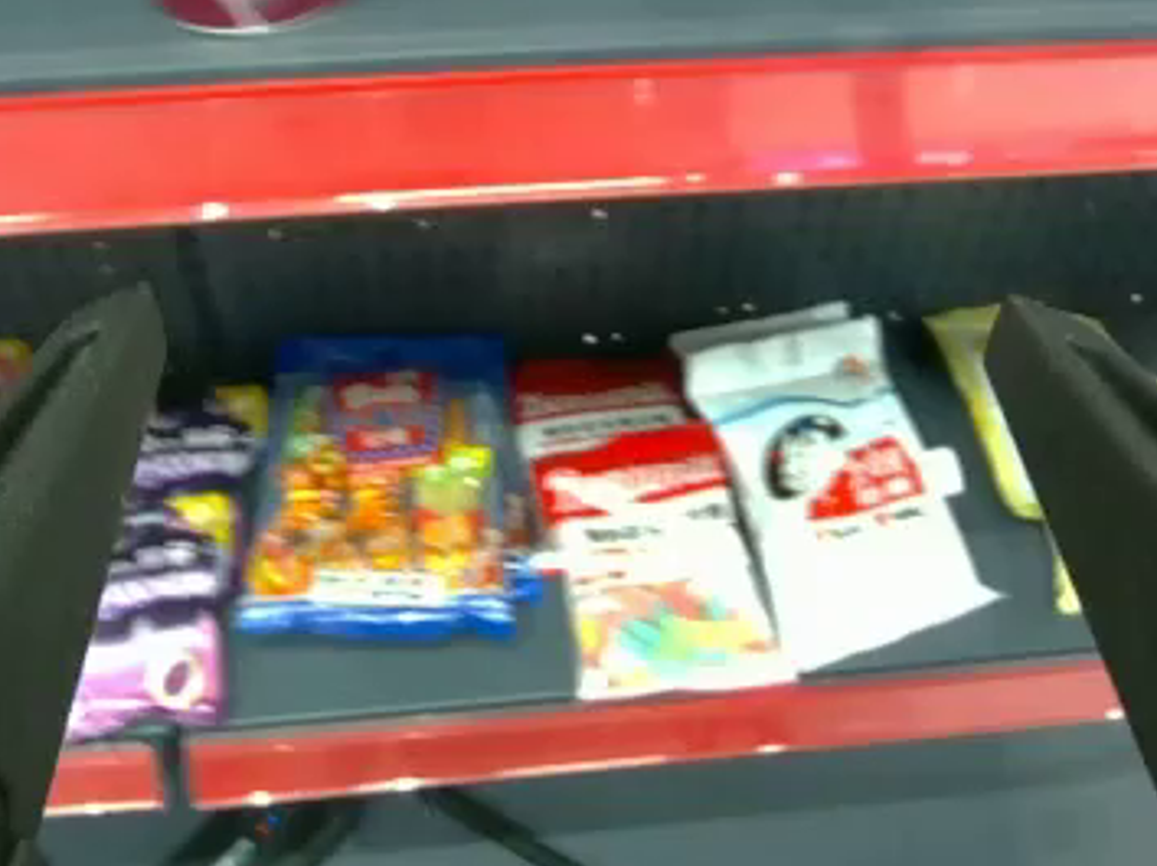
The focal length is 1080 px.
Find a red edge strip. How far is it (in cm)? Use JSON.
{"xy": [723, 125], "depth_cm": 32.6}
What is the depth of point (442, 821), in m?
0.97
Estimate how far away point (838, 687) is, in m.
0.64
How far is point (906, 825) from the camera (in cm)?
96.8
